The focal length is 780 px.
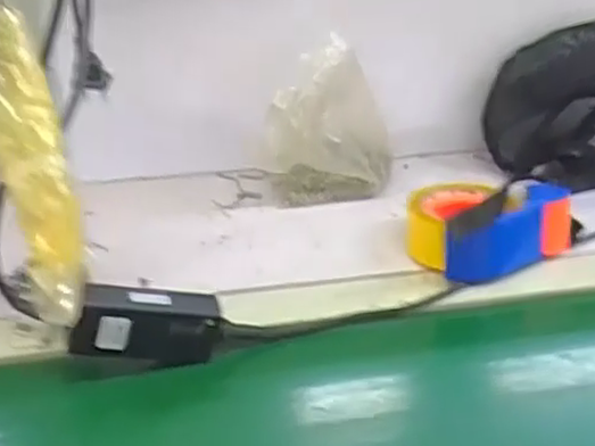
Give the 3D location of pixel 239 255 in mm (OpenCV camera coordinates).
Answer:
(-57, 32, 775)

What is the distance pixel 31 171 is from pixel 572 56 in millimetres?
808

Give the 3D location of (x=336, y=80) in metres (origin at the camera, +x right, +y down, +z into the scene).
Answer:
(0.040, -0.147, 0.801)

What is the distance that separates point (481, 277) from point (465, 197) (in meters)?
0.096

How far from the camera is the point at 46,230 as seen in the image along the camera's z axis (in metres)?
0.181

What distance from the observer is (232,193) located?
883 millimetres

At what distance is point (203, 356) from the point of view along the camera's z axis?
0.640m

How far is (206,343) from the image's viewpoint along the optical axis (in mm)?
637

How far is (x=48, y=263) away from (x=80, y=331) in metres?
0.441

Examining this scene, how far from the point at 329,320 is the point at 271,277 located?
0.092m

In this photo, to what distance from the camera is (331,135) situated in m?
0.815

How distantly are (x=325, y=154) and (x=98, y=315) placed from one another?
0.316m

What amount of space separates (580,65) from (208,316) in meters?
0.533

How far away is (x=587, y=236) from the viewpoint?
2.517ft

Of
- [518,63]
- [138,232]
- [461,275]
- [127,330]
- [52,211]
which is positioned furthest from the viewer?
[518,63]

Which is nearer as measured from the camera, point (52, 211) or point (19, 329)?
point (52, 211)

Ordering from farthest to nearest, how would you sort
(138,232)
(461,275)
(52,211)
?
(138,232), (461,275), (52,211)

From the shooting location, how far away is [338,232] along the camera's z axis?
804mm

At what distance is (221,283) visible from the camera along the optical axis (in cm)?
74.1

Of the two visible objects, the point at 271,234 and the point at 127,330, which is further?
the point at 271,234

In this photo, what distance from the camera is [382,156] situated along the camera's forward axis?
868 millimetres

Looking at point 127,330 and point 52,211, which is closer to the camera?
point 52,211

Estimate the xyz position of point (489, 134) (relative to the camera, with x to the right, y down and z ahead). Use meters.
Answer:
(0.228, -0.105, 0.919)
